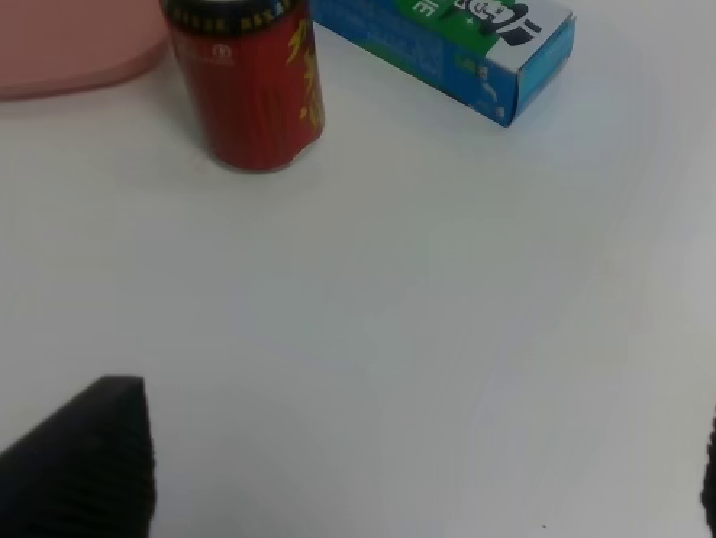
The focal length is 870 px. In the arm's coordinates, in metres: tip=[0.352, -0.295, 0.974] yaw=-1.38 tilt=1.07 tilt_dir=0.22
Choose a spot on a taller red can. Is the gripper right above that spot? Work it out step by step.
Taller red can: pixel (247, 45)
Going straight down, the gripper lands: below the picture
Gap right in the picture ~ -0.084 m
Gap up in the picture ~ 0.256 m
Picture right, in the arm's axes = (cos(yaw), sin(yaw)) = (cos(-1.38), sin(-1.38)) = (0.190, -0.982)
Picture up, in the arm's axes = (-sin(yaw), cos(yaw)) = (0.982, 0.190)
Move = gap right * picture right + gap up * picture up = -0.084 * (0.190, -0.982) + 0.256 * (0.982, 0.190) = (0.235, 0.131) m
Target = tip + move = (0.352, -0.295) + (0.235, 0.131) = (0.587, -0.164) m
Distance to move = sqrt(0.235**2 + 0.131**2) = 0.269 m
Lined up (within 0.02 m)? 0.269 >= 0.02, so no
